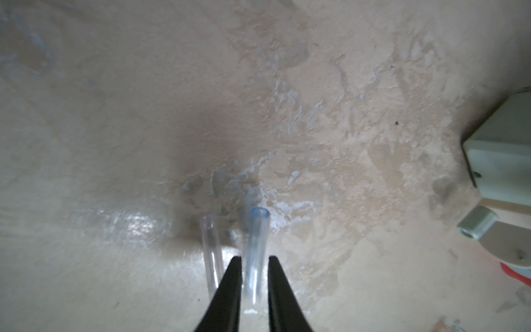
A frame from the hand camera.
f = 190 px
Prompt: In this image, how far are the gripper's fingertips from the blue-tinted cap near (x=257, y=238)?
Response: Approx. 14 mm

